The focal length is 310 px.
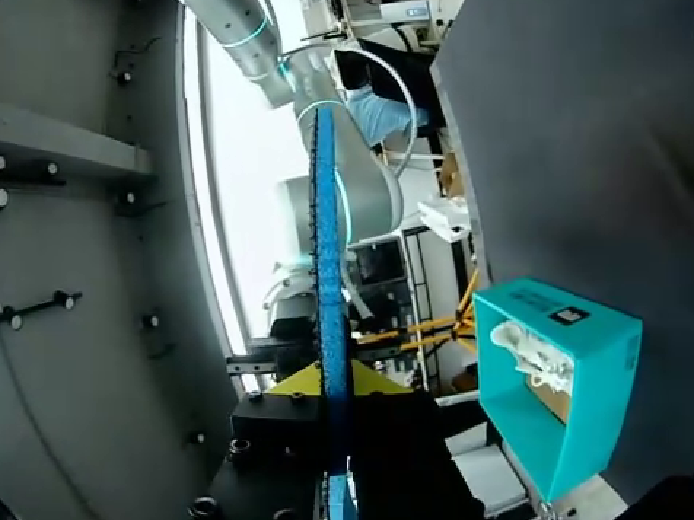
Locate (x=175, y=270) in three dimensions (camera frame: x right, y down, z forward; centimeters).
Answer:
(-178.4, 12.4, 286.9)

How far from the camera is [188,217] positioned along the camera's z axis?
2.828m

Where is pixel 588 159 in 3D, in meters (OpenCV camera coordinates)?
(0.359, -0.142, 0.334)

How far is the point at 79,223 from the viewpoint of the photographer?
1.838 m

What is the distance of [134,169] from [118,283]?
109.6cm

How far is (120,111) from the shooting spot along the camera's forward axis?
7.899 feet

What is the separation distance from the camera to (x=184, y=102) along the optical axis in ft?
8.725

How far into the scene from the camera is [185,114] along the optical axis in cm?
268.7

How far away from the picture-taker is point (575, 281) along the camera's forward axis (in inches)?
17.07

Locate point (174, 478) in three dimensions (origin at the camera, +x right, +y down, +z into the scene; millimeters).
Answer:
(-1725, 2269, 2179)

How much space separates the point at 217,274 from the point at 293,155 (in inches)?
56.83

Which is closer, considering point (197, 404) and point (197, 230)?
point (197, 230)

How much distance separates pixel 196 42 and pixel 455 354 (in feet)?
15.504

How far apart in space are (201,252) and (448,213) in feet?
7.546

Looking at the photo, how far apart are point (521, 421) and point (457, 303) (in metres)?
2.718

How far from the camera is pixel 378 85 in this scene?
141.9 centimetres

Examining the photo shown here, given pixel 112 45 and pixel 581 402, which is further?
pixel 112 45

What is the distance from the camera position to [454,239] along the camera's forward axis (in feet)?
7.723

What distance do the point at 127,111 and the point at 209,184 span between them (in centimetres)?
140.4

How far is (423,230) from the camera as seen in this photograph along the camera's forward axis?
3.055 m
